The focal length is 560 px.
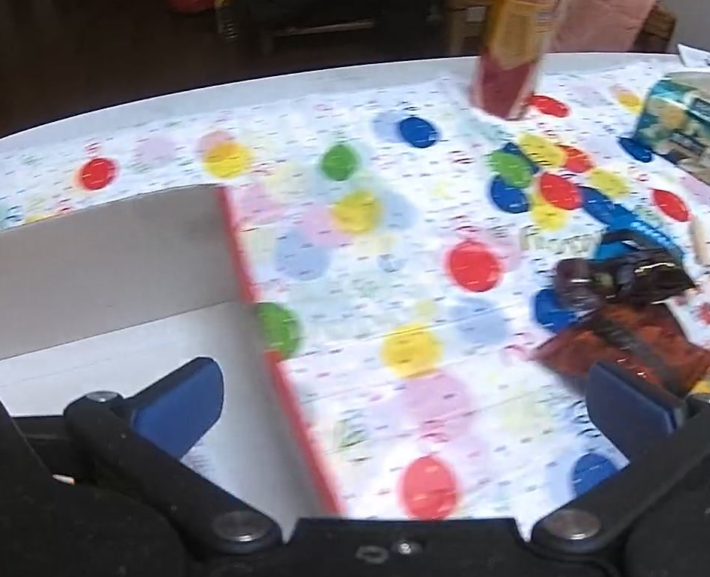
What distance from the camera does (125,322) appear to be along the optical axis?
38.0cm

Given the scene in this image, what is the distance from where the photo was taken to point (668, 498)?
0.06m

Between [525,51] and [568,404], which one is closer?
[568,404]

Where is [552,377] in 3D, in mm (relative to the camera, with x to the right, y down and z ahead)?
(135, 63, 370)

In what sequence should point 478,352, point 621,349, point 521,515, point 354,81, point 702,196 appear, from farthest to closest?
point 354,81 → point 702,196 → point 478,352 → point 621,349 → point 521,515

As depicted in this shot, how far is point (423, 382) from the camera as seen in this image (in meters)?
0.37

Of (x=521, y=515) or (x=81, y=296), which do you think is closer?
(x=521, y=515)

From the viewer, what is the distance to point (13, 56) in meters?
2.11

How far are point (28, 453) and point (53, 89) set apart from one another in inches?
91.52

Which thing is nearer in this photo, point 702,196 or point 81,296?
point 81,296

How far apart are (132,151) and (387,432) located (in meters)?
0.37

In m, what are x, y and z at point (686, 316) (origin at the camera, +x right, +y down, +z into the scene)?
(0.245, 0.026, 0.366)

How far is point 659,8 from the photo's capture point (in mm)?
824

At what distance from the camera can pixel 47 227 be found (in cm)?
30.3

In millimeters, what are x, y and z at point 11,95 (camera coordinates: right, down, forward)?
(-1436, -742, 1896)

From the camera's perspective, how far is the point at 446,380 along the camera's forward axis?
36.9 centimetres

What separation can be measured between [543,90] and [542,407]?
417 millimetres

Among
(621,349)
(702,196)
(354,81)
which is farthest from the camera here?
(354,81)

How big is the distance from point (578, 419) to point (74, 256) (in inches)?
13.56

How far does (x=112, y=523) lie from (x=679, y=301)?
1.355ft

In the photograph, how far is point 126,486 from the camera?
0.08 metres

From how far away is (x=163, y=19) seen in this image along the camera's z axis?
2.26 meters

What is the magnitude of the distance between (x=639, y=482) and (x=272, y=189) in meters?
0.45
